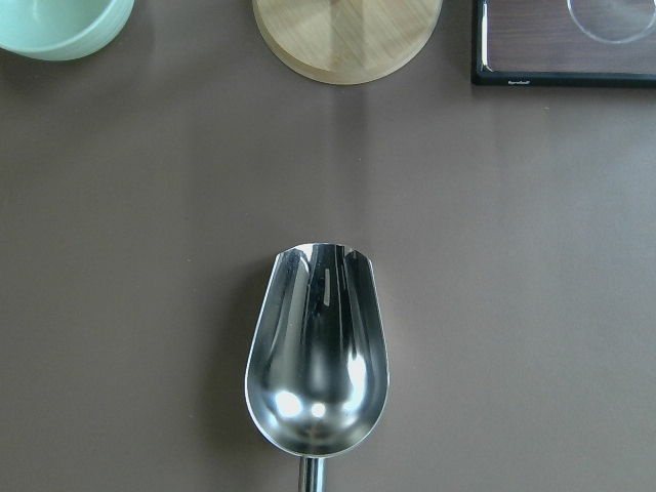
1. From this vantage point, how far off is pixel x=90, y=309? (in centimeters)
37.3 centimeters
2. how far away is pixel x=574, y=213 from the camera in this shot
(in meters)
0.356 meters
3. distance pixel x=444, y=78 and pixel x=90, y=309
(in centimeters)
33.2 centimeters
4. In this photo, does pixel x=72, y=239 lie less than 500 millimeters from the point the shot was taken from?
yes
